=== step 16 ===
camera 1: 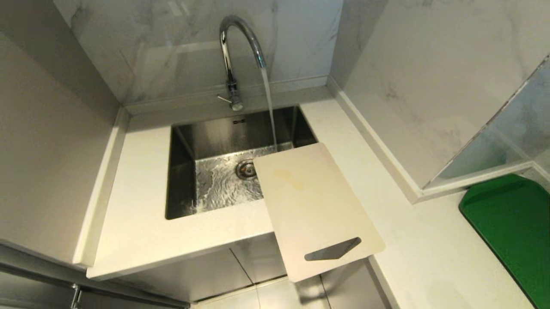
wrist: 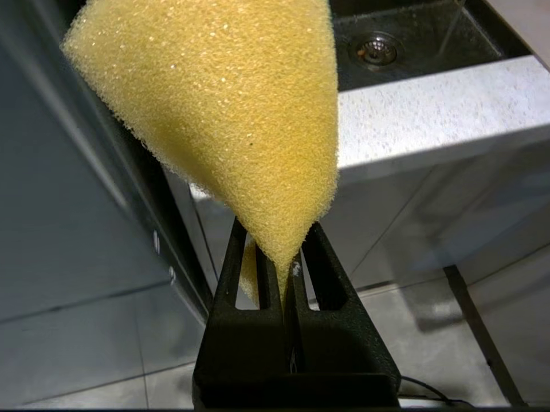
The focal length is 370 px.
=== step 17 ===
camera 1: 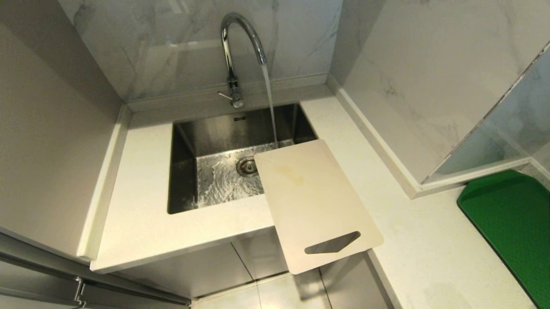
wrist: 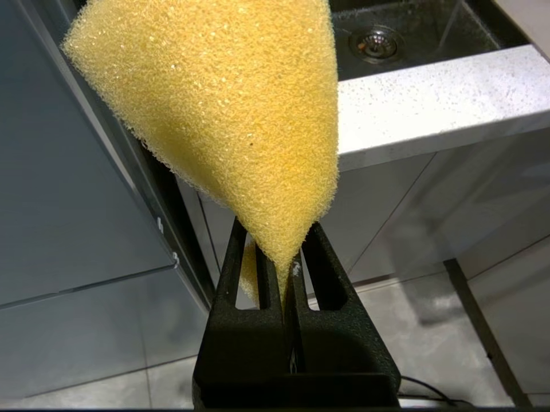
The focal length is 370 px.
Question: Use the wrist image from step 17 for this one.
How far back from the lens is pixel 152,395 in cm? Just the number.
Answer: 102.0

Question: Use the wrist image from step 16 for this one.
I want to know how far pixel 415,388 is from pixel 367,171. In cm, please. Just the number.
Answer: 90.0

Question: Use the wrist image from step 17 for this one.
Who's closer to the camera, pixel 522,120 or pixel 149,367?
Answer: pixel 522,120

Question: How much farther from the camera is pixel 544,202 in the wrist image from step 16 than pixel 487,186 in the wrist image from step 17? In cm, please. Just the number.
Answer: 10.7

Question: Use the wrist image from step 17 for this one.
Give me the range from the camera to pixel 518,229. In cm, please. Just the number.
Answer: 86.0

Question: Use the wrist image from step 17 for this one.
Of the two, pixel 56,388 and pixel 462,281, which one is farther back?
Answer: pixel 462,281

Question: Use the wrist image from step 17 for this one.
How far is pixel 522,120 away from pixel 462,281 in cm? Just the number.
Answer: 80.7

